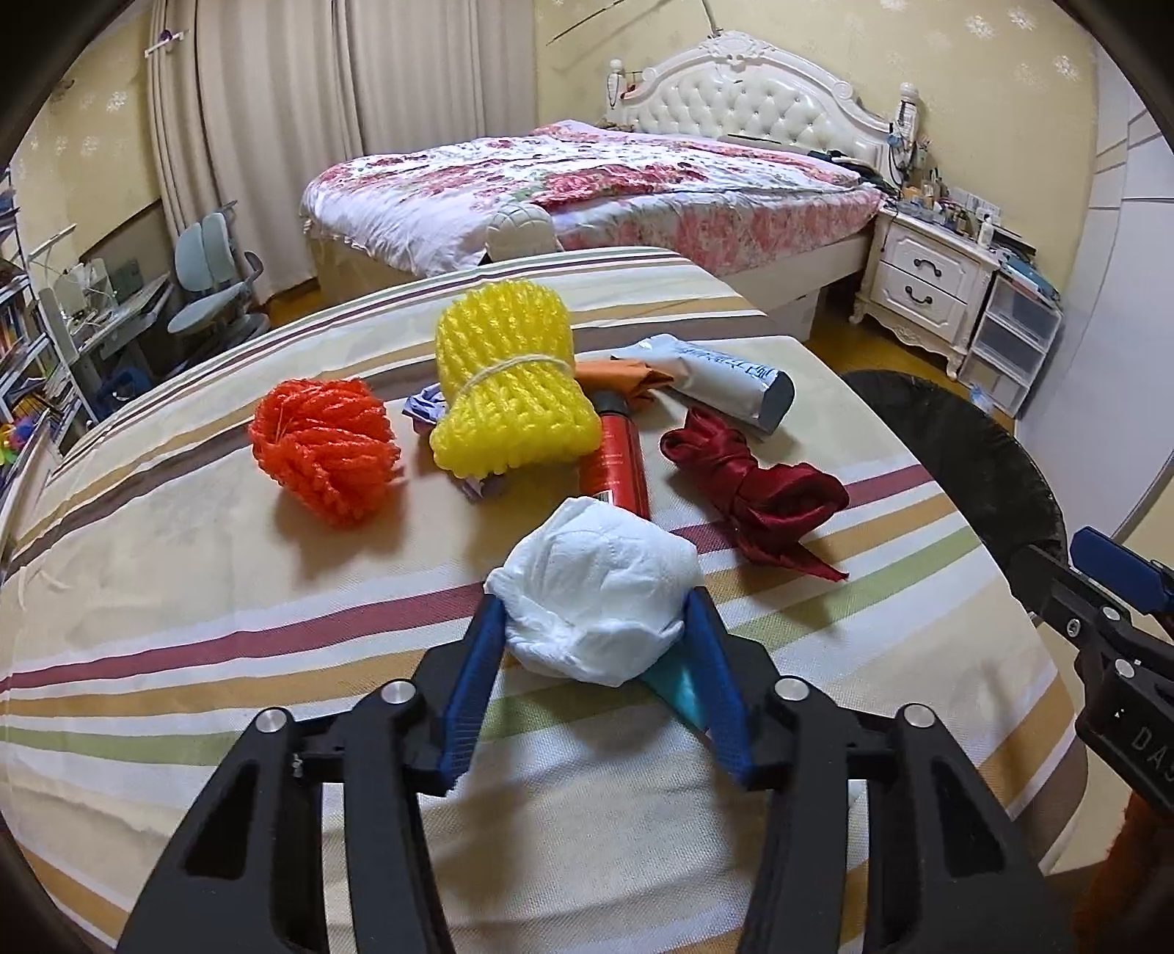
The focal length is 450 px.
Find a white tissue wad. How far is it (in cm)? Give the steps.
Position in the image: (593, 591)
Edge pixels: (508, 556), (676, 639)
Size in the image = sqrt((676 - 508)^2 + (639 - 556)^2) = 187 px
Physical size: about 4.9 cm
Distance from the camera = focal length * physical size / size in the image = 450 * 4.9 / 187 = 11.8 cm
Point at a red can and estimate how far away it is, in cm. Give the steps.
Position in the image: (609, 475)
Edge pixels: (580, 460), (641, 452)
Size in the image = sqrt((641 - 580)^2 + (460 - 452)^2) = 62 px
Physical size: about 2.1 cm
Distance from the camera = focal length * physical size / size in the image = 450 * 2.1 / 62 = 15.2 cm
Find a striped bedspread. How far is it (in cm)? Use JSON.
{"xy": [646, 839], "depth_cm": 9.0}
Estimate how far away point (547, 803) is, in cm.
9.8
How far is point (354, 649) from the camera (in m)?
0.13
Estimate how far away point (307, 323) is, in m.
0.31
